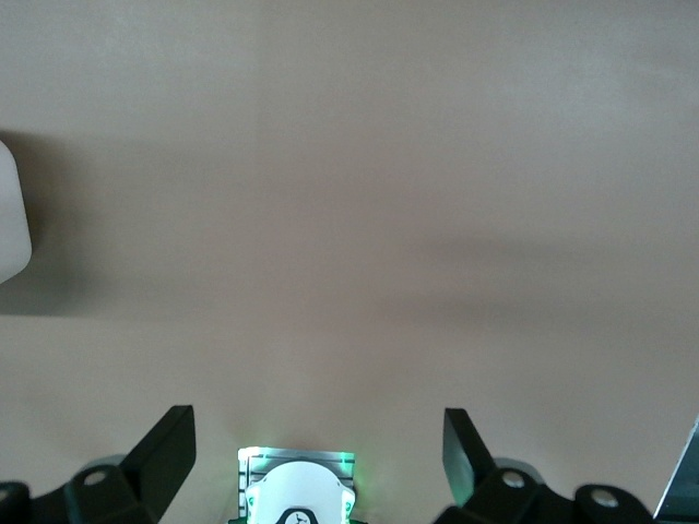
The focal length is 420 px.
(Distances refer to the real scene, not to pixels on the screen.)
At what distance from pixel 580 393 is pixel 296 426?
1.545 feet

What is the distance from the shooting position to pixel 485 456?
116 millimetres

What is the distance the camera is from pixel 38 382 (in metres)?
0.655

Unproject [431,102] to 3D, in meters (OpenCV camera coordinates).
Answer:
(0.102, -0.207, 0.540)

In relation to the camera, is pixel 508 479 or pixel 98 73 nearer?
pixel 508 479

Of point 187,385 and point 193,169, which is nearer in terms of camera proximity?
point 193,169

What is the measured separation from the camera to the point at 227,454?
0.710m

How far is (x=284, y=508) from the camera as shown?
631mm

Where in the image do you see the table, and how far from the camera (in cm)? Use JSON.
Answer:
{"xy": [318, 441], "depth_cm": 70.6}

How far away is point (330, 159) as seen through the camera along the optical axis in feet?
1.837

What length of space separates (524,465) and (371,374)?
0.332 metres

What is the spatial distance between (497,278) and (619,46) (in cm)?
33.4

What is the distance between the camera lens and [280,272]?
1.995ft

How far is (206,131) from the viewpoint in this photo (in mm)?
544

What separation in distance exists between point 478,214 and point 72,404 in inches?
27.36

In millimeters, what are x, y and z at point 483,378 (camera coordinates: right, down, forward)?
(210, 184, 675)

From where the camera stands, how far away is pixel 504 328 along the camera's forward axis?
647mm

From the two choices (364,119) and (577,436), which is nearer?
(364,119)
